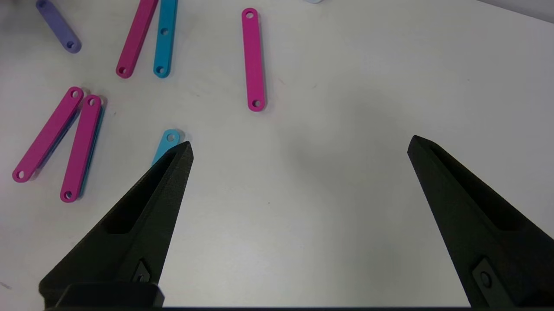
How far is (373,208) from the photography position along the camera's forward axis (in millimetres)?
315

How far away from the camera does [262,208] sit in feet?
1.049

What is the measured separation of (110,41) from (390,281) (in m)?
0.445

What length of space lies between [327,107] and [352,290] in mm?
207

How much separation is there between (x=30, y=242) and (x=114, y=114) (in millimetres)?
176

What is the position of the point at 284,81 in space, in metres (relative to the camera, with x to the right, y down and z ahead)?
(0.006, -0.095, 0.343)

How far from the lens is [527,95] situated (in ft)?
1.083

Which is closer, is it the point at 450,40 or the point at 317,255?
the point at 317,255

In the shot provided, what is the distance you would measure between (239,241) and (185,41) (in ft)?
0.840

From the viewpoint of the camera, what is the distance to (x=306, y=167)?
32.5 cm

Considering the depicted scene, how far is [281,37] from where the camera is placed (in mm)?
352

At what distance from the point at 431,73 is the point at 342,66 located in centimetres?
10.7

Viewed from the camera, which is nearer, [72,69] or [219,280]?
[219,280]

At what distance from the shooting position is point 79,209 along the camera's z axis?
328mm

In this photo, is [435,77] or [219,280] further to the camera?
[435,77]

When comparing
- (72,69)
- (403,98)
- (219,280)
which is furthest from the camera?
(72,69)

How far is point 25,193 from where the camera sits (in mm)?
334

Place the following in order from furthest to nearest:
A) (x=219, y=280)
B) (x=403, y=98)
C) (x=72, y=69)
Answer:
(x=72, y=69)
(x=403, y=98)
(x=219, y=280)

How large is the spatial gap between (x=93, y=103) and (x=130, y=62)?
0.221 feet

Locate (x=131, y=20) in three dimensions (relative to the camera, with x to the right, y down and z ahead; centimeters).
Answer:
(-19.2, -18.0, 36.3)

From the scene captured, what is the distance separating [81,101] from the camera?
345mm

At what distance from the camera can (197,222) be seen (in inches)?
12.60

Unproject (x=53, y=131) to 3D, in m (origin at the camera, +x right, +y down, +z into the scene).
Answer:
(-0.269, -0.033, 0.333)
